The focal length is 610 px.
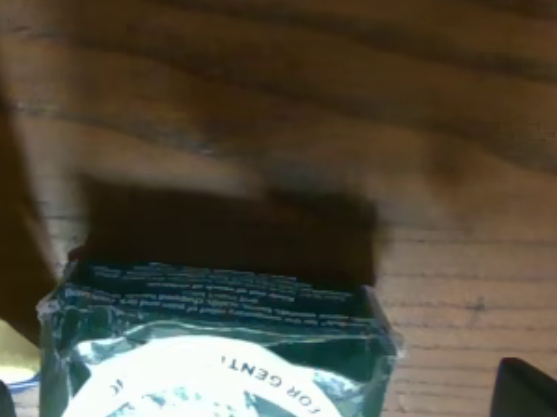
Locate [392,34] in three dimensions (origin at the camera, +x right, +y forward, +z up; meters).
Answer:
(0.021, 0.116, 0.033)

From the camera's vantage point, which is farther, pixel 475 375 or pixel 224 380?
pixel 475 375

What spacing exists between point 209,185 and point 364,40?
41mm

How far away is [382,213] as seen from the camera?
0.126m

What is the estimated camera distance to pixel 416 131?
12.2 centimetres

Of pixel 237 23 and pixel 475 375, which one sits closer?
pixel 237 23

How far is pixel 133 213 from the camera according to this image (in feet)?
0.400

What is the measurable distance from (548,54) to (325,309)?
0.215 feet

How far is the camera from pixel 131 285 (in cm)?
11.1

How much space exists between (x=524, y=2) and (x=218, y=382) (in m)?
0.091

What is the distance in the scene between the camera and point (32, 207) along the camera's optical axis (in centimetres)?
12.0

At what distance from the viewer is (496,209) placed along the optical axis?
12.7 centimetres

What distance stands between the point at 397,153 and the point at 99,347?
0.068m

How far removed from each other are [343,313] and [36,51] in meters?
0.076

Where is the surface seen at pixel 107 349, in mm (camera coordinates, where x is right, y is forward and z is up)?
(-30, 103, -24)

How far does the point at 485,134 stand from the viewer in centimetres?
12.3

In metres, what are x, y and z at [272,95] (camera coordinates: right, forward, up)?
(-0.001, 0.118, 0.022)

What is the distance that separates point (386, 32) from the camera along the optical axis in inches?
4.58

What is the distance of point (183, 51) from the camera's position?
0.114 metres

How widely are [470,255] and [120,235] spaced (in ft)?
0.240

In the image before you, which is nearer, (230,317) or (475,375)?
(230,317)
